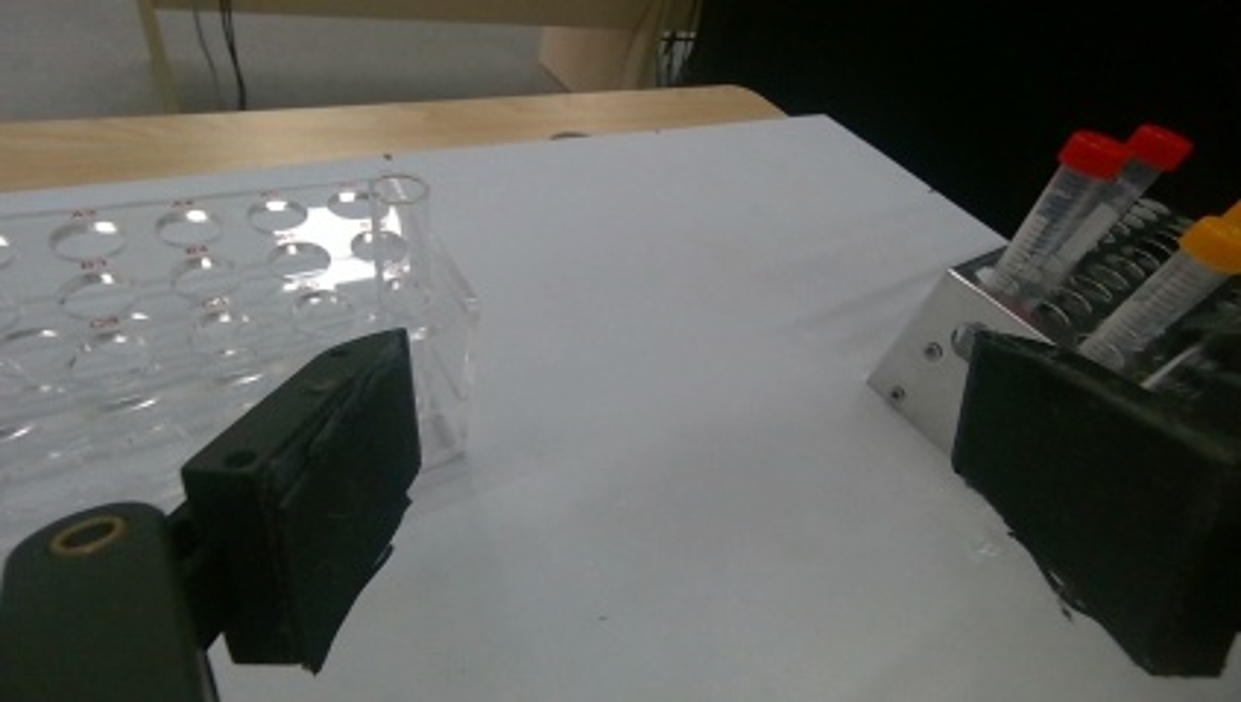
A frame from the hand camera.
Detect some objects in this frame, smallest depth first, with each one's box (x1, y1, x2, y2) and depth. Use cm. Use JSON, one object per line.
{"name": "clear acrylic tube rack", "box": [0, 176, 480, 556], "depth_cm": 14.8}
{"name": "clear glass test tube", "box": [1077, 216, 1241, 374], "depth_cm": 22.2}
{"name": "clear glass test tube", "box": [981, 129, 1130, 301], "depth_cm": 24.6}
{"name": "clear glass test tube", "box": [1039, 123, 1191, 295], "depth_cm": 26.6}

